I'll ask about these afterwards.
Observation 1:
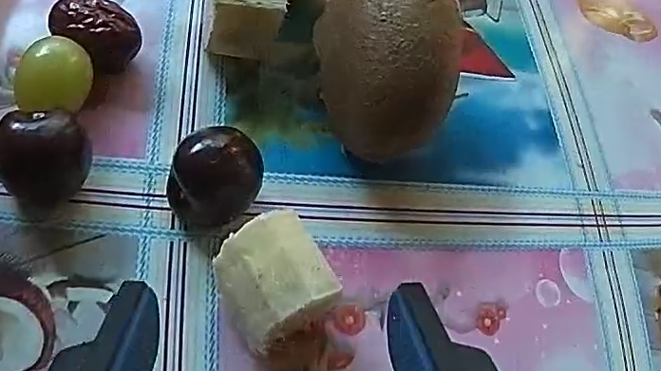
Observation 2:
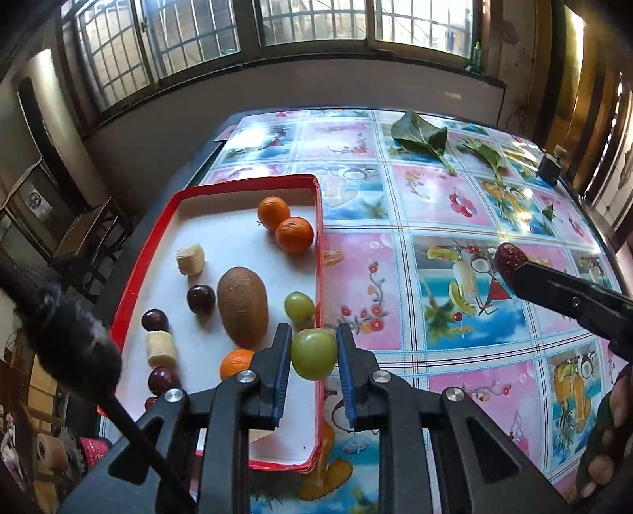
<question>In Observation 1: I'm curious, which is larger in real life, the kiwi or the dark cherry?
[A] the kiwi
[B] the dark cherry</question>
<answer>[A] the kiwi</answer>
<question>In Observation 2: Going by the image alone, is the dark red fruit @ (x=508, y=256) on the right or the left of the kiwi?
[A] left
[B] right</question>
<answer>[B] right</answer>
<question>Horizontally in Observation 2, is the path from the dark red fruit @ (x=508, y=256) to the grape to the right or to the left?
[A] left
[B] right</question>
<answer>[A] left</answer>
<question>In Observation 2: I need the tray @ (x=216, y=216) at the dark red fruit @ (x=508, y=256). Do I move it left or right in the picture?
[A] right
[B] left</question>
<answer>[A] right</answer>
